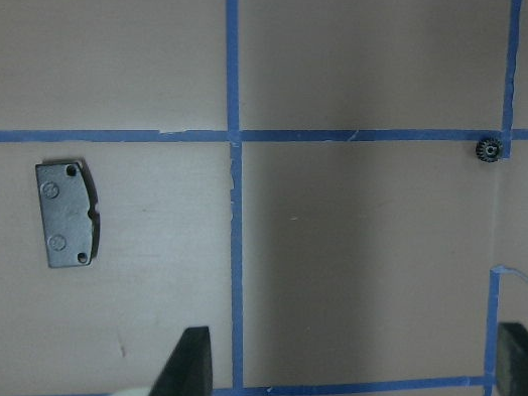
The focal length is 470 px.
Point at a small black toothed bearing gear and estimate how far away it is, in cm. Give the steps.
Position in the image: (489, 148)
Edge pixels: (476, 150), (502, 150)
Span in pixels = 502 - 476 = 26 px
Actual span ~ 2.3 cm
Depth = focal length * actual span / span in pixels = 470 * 2.3 / 26 = 41.6 cm
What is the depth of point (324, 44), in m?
0.40
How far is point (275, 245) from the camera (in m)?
0.42
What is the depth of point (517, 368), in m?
0.13
